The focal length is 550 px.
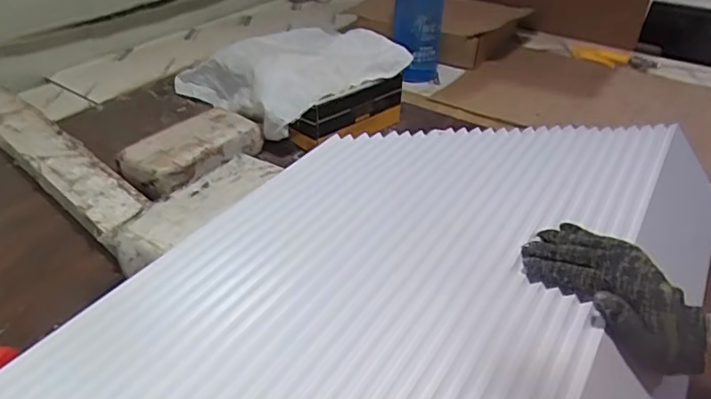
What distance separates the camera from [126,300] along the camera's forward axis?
51.9 cm

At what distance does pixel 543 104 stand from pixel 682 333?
2.960 ft

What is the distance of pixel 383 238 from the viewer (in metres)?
0.650

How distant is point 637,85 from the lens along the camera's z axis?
4.520 feet

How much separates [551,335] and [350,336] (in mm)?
188

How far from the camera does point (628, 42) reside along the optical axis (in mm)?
2461

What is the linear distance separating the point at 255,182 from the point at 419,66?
2.234ft

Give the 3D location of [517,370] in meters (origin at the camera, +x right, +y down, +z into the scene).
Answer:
(0.142, 0.150, 0.479)

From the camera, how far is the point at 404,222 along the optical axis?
0.688 m

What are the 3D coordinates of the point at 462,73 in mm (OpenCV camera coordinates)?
(264, -310, 1346)

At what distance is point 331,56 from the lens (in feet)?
3.379

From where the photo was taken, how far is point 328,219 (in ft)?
2.140

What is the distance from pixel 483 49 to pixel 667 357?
119.4 centimetres

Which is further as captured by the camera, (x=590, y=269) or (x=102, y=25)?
(x=102, y=25)

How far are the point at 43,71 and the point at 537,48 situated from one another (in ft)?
3.965

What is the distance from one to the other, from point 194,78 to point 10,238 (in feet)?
1.582

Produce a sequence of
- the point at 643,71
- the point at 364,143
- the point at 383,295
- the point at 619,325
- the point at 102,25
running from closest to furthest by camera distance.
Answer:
the point at 619,325
the point at 383,295
the point at 364,143
the point at 102,25
the point at 643,71

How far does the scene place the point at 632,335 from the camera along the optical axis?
508mm

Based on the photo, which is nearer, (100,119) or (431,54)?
(100,119)

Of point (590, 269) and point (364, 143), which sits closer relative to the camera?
point (590, 269)

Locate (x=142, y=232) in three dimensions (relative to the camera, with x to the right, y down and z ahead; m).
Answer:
(-0.237, 0.036, 0.609)

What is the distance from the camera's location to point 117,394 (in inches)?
17.16

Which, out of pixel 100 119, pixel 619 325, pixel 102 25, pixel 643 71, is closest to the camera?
pixel 619 325
